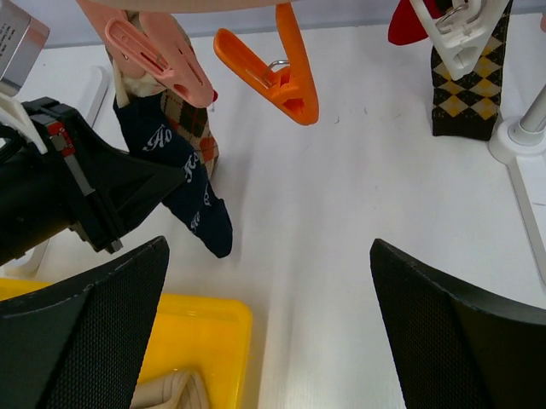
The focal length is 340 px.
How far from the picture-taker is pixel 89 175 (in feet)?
0.686

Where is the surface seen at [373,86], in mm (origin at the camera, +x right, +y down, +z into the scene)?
(146, -174, 490)

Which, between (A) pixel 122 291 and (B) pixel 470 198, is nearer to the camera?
(A) pixel 122 291

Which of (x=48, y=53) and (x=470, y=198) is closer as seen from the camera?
(x=470, y=198)

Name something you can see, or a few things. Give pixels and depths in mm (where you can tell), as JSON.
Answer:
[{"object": "red sock", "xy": [405, 21]}, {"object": "pink clip", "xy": [158, 55]}, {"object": "white clip", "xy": [456, 34], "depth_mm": 134}, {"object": "black-and-yellow argyle sock", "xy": [467, 89], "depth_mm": 397}, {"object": "orange clip", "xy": [273, 72]}]

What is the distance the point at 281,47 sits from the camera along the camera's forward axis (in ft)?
1.839

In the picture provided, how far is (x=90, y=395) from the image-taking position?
87mm

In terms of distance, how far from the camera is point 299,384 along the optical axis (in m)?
0.336

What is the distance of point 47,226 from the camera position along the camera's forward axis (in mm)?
203

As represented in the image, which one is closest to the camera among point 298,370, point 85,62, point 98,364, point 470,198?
point 98,364

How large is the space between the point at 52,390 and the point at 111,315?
0.081ft

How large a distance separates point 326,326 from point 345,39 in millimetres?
446

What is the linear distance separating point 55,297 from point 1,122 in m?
0.159

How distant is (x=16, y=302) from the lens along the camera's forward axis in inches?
2.99

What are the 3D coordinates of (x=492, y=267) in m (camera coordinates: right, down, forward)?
(0.233, 0.068, 0.352)

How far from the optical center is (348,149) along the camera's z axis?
17.70 inches

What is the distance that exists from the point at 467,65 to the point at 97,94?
58.9cm

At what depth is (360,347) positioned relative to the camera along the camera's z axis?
34.2cm
